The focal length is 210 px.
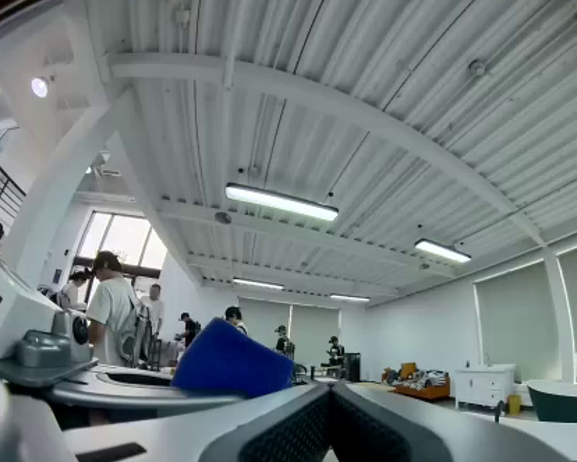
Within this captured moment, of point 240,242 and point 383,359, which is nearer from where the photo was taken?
point 240,242

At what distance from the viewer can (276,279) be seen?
5168 millimetres

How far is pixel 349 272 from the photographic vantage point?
4.59 m

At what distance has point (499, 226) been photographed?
226.3cm

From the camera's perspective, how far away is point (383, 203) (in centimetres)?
251.6

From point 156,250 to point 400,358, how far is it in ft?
24.98

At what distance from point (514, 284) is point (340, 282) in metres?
3.81

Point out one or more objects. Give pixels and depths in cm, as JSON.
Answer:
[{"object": "cloth", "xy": [232, 362], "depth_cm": 10.8}]

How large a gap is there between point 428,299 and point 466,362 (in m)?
1.74

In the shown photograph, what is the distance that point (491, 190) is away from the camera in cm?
173.9

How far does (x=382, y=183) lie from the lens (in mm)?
2265

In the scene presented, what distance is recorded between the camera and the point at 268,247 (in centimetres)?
402.6

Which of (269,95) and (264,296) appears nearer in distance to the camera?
(269,95)

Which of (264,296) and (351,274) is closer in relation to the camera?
(351,274)

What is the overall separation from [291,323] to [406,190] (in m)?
4.68

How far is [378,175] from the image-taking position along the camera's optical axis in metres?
2.18

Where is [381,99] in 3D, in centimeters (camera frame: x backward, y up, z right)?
(-153.6, 108.3, 67.9)

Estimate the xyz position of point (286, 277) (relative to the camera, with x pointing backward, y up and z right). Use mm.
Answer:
(-4978, -1079, -68)
